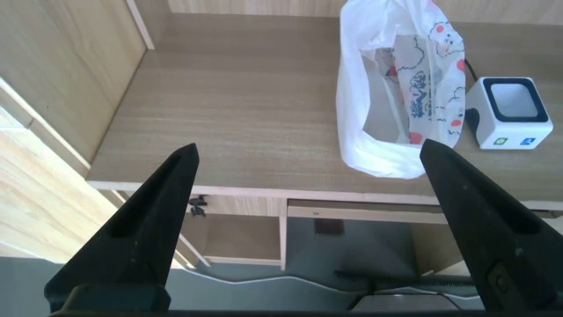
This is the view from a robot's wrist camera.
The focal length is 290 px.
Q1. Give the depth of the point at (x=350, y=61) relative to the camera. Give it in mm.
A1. 432 mm

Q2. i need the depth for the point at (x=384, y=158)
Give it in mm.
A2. 404 mm

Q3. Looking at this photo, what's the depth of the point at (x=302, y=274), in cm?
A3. 108.1 cm

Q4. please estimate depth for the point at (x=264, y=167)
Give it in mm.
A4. 475 mm

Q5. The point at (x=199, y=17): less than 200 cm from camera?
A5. Yes

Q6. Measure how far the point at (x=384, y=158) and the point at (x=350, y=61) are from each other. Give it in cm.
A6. 15.2 cm

